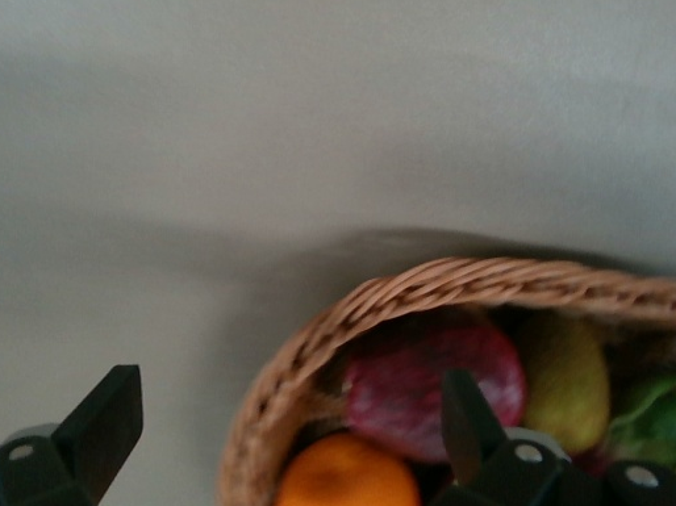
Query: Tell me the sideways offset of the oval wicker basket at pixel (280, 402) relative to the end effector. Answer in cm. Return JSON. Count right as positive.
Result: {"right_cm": -0.9}
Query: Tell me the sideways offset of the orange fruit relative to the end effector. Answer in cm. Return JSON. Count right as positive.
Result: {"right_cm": 1.9}
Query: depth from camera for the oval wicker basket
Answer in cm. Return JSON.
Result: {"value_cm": 23.1}
